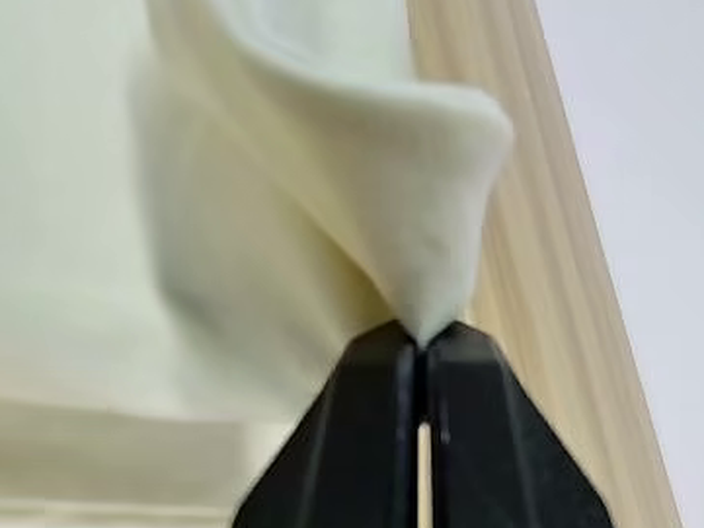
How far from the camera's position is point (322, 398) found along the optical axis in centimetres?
7.1

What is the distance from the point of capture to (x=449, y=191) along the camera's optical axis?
80mm

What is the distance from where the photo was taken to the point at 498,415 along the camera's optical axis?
6.6 cm

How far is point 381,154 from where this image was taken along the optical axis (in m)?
0.078

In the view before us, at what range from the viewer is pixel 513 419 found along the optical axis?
6.6 centimetres

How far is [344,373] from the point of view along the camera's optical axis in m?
0.073

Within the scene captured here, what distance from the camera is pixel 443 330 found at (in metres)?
0.077

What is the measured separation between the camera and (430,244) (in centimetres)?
8.0

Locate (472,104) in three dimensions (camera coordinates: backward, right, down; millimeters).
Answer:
(-78, 16, -21)

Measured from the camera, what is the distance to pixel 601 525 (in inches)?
2.29
